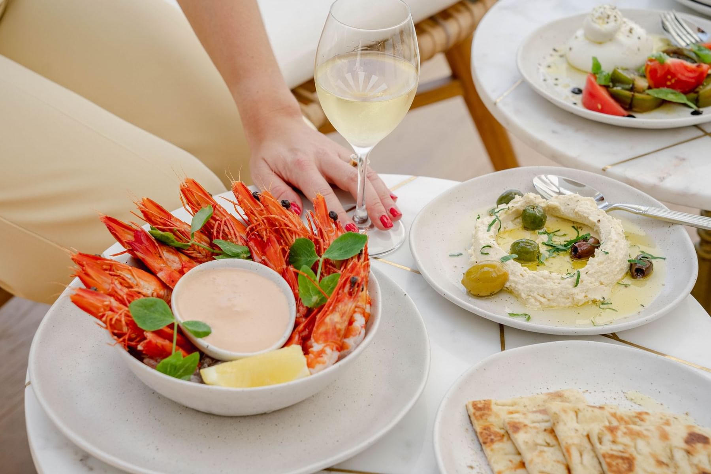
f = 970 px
> which of the white ceramic bowl at x=254, y=395 and the surface at x=358, y=89 does the camera see from farther away
The surface at x=358, y=89 sits farther back.
> Say the depth of the lemon wedge at x=259, y=369.
It's about 63.4 cm away.
> nearer the camera? the green olive at x=485, y=278 or the small dipping sauce bowl at x=224, y=300
The small dipping sauce bowl, by the look of it.
> distance from camera to the surface at x=544, y=329?
Approximately 75.3 cm.
> Can you estimate how far the small dipping sauce bowl at x=224, y=300 is from the green olive at x=485, y=278?
It comes to 23.2 cm.
> Give me the range from the camera to the surface at x=188, y=248.
Somewhere near 75.4 cm.
> what is distance between the white ceramic bowl at x=254, y=395 and the lemon wedge at x=259, y=369
Straight line: 1.7 cm.
